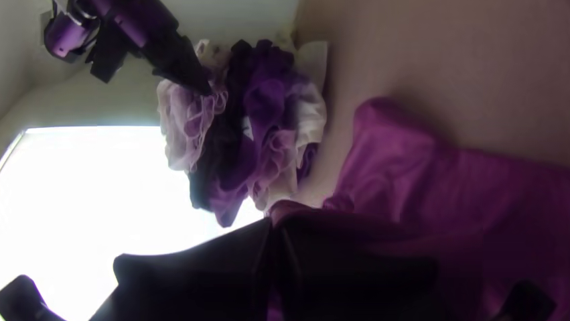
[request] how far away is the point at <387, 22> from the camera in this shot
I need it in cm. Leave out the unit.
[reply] 19.1
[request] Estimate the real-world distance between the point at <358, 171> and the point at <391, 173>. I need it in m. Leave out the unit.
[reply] 0.037
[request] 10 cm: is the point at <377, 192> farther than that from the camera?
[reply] Yes
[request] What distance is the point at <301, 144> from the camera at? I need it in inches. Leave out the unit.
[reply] 12.5
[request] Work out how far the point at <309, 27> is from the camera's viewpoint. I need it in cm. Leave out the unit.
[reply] 35.7
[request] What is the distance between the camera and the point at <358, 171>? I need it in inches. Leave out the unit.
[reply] 8.2
